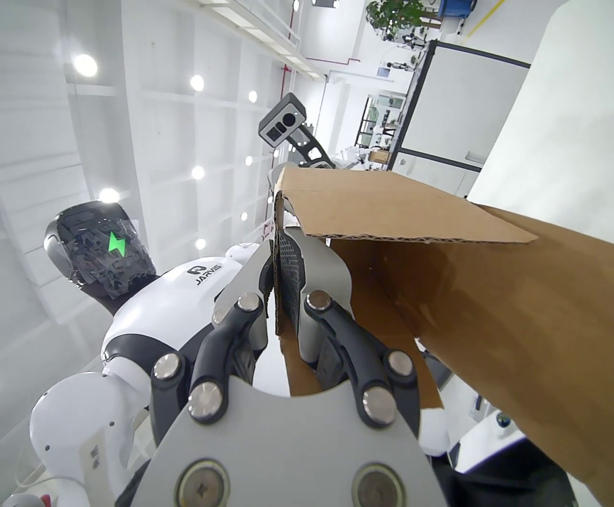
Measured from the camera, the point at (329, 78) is 636.3 cm away.
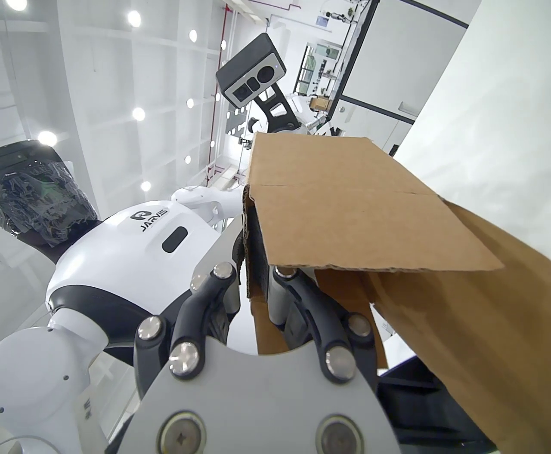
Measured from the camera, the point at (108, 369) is 383.3 cm away.
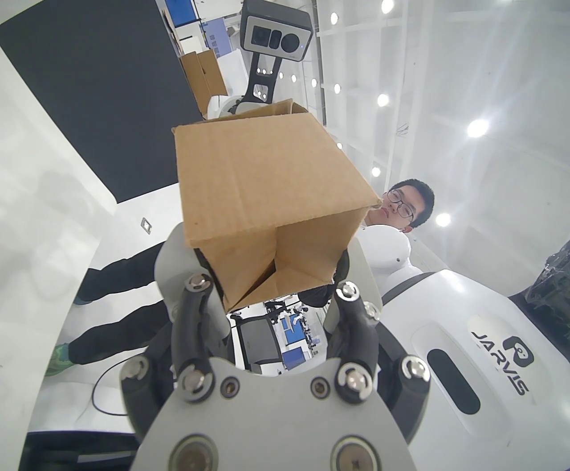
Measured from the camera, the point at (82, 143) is 79.3 cm away.
